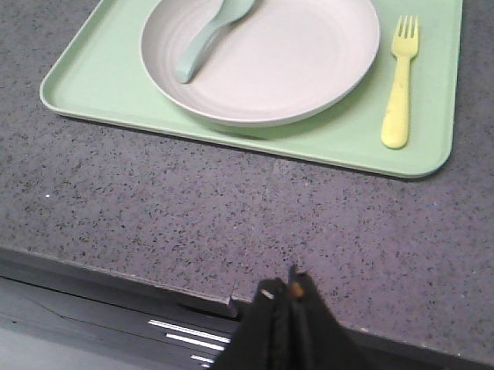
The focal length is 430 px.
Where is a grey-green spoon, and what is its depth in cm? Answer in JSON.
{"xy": [227, 11], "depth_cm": 45.4}
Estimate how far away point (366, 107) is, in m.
0.391
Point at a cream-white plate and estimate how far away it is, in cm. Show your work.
Position in the image: (276, 67)
Opposite edges: (142, 59), (373, 59)
Size in the image = 373 - 142 = 231 px
Real size ≈ 20.8 cm
Distance from the camera = focal length · real size / size in the image = 430 · 20.8 / 231 = 38.7 cm
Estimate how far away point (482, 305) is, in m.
0.297
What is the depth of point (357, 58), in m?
0.413
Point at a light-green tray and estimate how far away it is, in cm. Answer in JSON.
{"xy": [98, 82], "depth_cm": 42.5}
